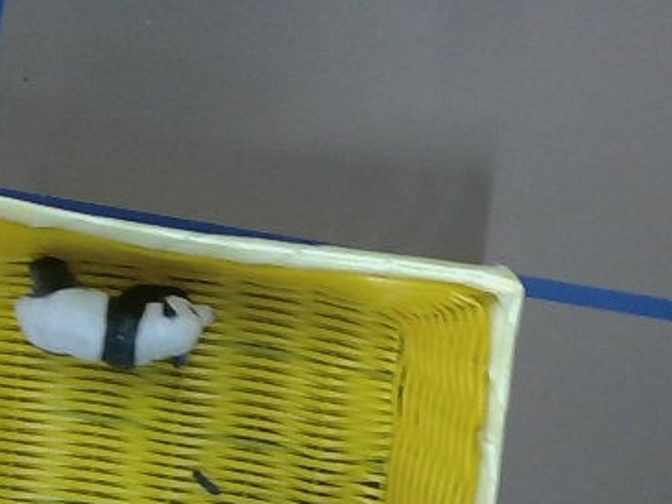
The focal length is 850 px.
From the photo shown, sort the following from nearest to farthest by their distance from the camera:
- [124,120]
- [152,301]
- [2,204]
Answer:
[2,204]
[152,301]
[124,120]

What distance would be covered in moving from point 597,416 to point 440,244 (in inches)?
4.41

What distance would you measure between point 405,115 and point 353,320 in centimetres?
9.7

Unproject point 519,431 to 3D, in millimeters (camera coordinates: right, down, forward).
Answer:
(88, 86, 411)

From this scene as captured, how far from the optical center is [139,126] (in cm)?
39.1

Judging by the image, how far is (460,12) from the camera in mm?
388

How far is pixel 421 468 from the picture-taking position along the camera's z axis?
0.374 metres

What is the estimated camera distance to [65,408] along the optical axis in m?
0.399

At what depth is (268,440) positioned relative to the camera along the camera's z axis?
15.84 inches

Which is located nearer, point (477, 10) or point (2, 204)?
point (2, 204)

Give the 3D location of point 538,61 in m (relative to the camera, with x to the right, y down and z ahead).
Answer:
(0.093, -0.087, 0.391)

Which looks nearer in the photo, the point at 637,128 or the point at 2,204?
the point at 2,204

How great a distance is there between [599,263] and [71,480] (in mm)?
269

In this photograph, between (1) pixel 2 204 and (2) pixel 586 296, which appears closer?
(1) pixel 2 204

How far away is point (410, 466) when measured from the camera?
382mm

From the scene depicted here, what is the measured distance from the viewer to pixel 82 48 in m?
0.387

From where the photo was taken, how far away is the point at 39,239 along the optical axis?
1.168 feet

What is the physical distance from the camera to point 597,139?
0.395 metres

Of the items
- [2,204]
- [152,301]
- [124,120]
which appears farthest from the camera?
[124,120]

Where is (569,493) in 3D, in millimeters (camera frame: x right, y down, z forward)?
(112, 116, 415)

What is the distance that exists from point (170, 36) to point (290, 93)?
61 mm

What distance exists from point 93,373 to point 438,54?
218 millimetres

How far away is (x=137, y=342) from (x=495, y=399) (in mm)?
147
